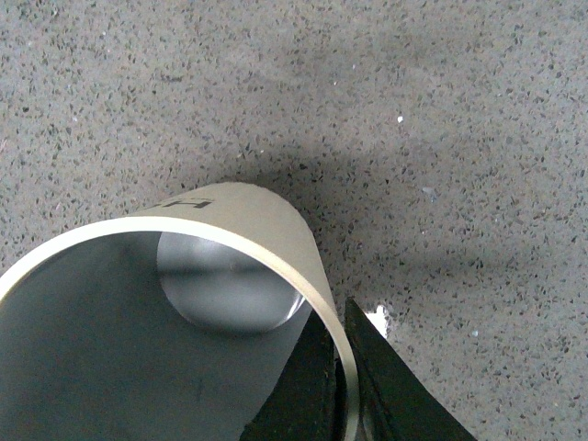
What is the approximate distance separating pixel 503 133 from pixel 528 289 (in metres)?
0.075

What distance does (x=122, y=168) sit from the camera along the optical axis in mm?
177

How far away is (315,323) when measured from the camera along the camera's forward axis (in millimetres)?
85

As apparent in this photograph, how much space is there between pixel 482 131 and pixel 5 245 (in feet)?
0.780

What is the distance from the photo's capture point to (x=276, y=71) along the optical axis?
0.574 ft

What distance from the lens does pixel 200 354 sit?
15.1 cm

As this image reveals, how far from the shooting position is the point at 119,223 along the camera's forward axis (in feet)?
0.223

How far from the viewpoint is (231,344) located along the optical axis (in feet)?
0.534

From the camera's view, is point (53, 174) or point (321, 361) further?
point (53, 174)

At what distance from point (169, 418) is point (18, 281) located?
6.8cm

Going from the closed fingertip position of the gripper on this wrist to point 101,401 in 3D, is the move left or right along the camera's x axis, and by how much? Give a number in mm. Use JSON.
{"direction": "left", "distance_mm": 63}

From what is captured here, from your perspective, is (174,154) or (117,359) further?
(174,154)

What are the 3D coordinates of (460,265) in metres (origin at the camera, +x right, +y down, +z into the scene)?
(0.079, 0.019, 0.173)

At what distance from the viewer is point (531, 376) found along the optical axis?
172 mm

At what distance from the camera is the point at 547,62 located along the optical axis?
6.77 inches

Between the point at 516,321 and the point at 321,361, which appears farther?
the point at 516,321

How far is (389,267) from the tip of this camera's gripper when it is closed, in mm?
82

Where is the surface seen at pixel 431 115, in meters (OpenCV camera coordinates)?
(0.065, -0.052, 0.173)

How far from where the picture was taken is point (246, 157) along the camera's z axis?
0.175 meters

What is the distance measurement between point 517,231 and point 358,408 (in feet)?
0.456

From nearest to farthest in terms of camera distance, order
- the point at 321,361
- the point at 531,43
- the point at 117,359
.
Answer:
the point at 321,361, the point at 117,359, the point at 531,43

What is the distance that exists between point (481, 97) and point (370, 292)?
0.107 metres

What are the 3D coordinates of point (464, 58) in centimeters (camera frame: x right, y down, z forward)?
(8.1, -8.0, 17.3)

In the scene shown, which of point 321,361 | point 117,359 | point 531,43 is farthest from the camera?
point 531,43

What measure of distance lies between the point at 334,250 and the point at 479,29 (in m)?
0.126

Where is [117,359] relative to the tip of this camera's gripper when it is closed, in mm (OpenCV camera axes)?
(-65, 21, 16)

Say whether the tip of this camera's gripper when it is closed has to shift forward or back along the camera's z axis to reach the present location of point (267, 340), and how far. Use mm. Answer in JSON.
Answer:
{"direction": "forward", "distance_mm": 64}
